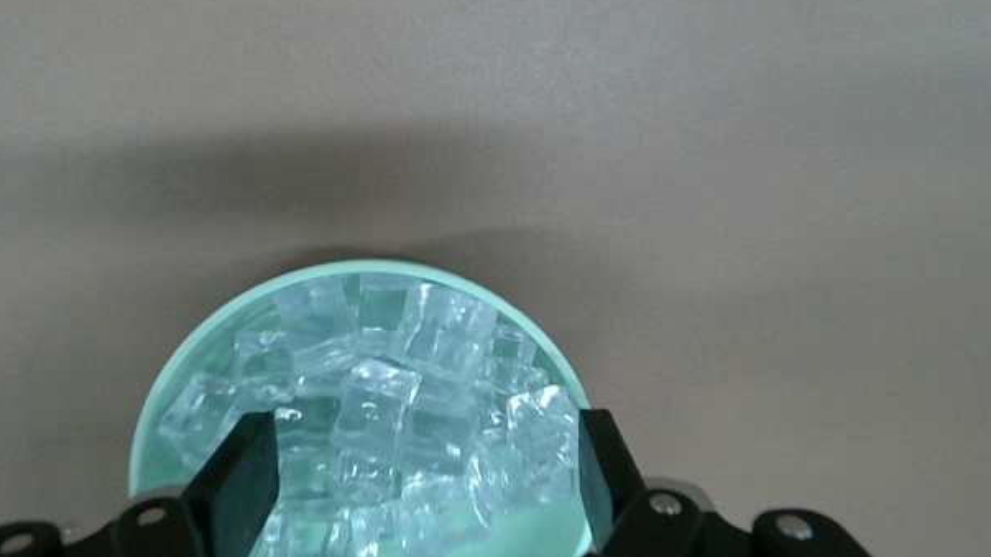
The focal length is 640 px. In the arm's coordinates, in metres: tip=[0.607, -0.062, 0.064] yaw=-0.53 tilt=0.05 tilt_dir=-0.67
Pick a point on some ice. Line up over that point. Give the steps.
Ice: at (441, 339)
Going straight down, the gripper lands at: (427, 387)
Error right in the image ≈ 0.004 m
Error up in the image ≈ 0.015 m
Image right, in the arm's axes = (cos(yaw), sin(yaw)) = (cos(-0.53), sin(-0.53)) = (0.863, -0.506)
Image up, in the arm's axes = (-sin(yaw), cos(yaw)) = (0.506, 0.863)
Move = error right · image right + error up · image up = 0.004 · (0.863, -0.506) + 0.015 · (0.506, 0.863) = (0.011, 0.011) m
Goal = tip + move = (0.607, -0.062) + (0.011, 0.011) = (0.618, -0.051) m
Length of the move = √(0.011² + 0.011²) = 0.016 m
Lined up before the move (within 0.02 m)? 0.016 < 0.02, so yes
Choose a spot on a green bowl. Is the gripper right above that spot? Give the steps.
Green bowl: at (528, 556)
Going straight down, the gripper lands at: (427, 387)
Error right in the image ≈ 0.029 m
Error up in the image ≈ -0.052 m
Image right, in the arm's axes = (cos(yaw), sin(yaw)) = (cos(-0.53), sin(-0.53)) = (0.863, -0.506)
Image up, in the arm's axes = (-sin(yaw), cos(yaw)) = (0.506, 0.863)
Move = error right · image right + error up · image up = 0.029 · (0.863, -0.506) + (-0.052) · (0.506, 0.863) = (-0.001, -0.060) m
Goal = tip + move = (0.607, -0.062) + (-0.001, -0.060) = (0.606, -0.122) m
Length of the move = √((-0.001)² + (-0.060)²) = 0.060 m
Lined up (within 0.02 m)? 0.060 ≥ 0.02, so no
